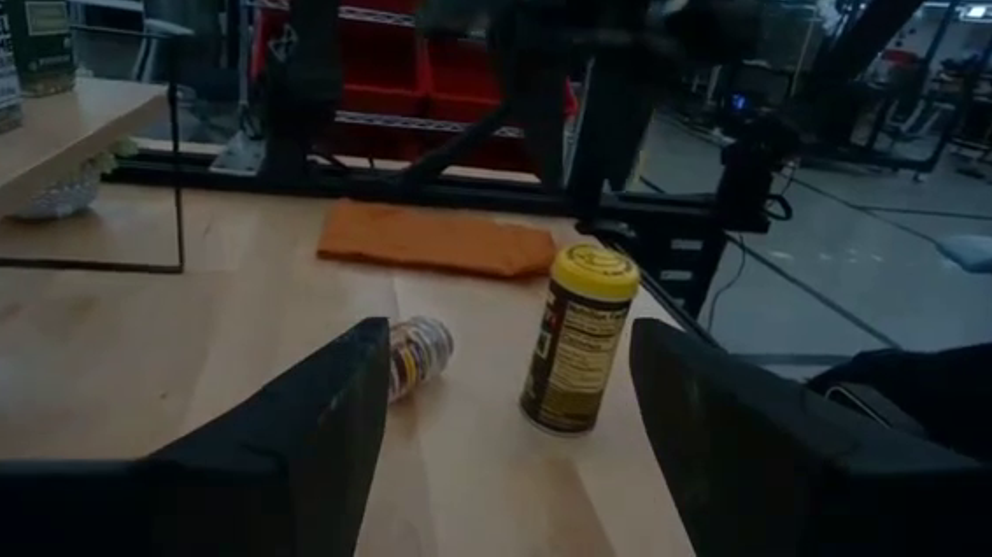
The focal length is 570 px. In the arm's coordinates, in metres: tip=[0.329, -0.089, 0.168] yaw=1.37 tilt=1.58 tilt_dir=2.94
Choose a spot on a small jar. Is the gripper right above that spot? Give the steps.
Small jar: at (419, 352)
Where the gripper would land: below the image
Offset right in the image ≈ -0.016 m
Offset up in the image ≈ 0.208 m
Image right, in the arm's axes = (cos(yaw), sin(yaw)) = (cos(1.37), sin(1.37)) = (0.199, 0.980)
Image up, in the arm's axes = (-sin(yaw), cos(yaw)) = (-0.980, 0.199)
Move = offset right × image right + offset up × image up = -0.016 × (0.199, 0.980) + 0.208 × (-0.980, 0.199) = (-0.207, 0.026) m
Target = tip + move = (0.329, -0.089) + (-0.207, 0.026) = (0.122, -0.063) m
Distance to move = √((-0.207)² + 0.026²) = 0.209 m
Lined up (within 0.02 m)? 0.209 ≥ 0.02, so no
